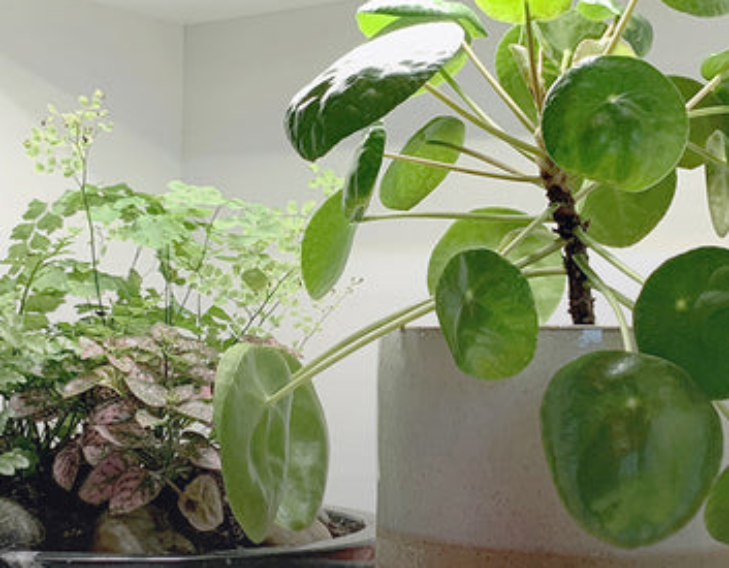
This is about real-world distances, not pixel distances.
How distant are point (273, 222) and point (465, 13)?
0.44 metres

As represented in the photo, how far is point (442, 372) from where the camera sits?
26.4 inches

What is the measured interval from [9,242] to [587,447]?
4.14 ft

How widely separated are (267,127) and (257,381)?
1098 mm

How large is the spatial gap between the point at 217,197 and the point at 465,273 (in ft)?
1.77

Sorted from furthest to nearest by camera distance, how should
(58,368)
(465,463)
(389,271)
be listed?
(389,271) → (58,368) → (465,463)

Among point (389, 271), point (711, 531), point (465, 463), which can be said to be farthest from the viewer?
point (389, 271)

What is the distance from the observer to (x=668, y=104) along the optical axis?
538mm

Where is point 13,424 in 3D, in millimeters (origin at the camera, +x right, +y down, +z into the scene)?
(-292, 117, 1013)

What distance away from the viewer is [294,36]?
167 cm

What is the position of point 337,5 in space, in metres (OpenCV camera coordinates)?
(-0.04, -0.38, 1.63)

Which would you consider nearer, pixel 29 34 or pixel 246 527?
pixel 246 527

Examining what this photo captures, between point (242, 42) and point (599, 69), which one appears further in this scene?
point (242, 42)

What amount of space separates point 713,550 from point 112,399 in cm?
50

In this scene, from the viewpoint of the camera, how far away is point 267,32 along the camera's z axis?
66.9 inches

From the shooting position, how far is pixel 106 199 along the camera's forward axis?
1.09 metres

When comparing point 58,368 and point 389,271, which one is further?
point 389,271

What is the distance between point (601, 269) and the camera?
1.39 metres

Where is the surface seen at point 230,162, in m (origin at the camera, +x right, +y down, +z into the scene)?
(-0.19, -0.18, 1.75)

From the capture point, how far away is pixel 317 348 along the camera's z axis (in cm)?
175

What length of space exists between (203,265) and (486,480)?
19.7 inches

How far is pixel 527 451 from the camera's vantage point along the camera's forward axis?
65 centimetres

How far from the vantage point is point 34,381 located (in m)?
0.98
